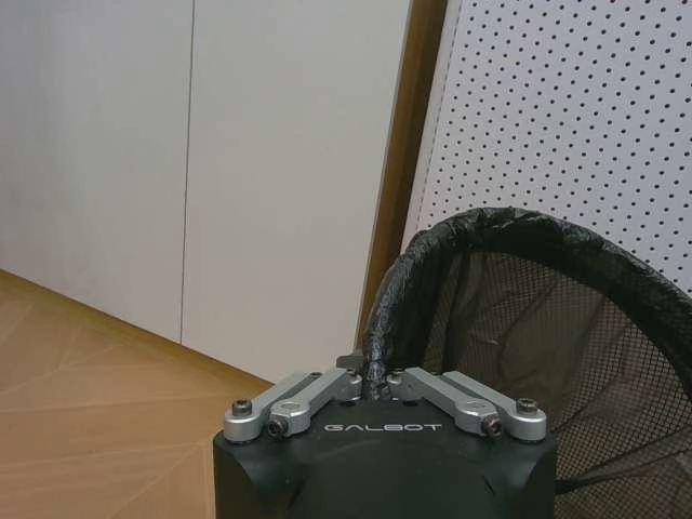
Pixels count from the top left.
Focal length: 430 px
Tell me how far into the scene the point at <107, 287> sits, measured from the camera. The camera is 95.1 cm from the point at <107, 287>.
Tell me how far into the scene the point at <263, 276> sits, measured from the camera. The camera is 77.0 cm from the point at <263, 276>.
Tell me how far into the scene the point at <101, 83> sits, measured from the camera. The camera is 82.6 cm from the point at <101, 83>.
Tell me how far into the scene the point at <52, 329> sits, measured from the camera. The camera is 102.5 cm from the point at <52, 329>.
Tell me how far into the scene the point at <325, 261> sits, measured from the camera. The camera is 71.0 cm from the point at <325, 261>.
Tell me how far into the scene the point at <88, 340> sits, measured from the camera. The camera is 100.6 cm from the point at <88, 340>.
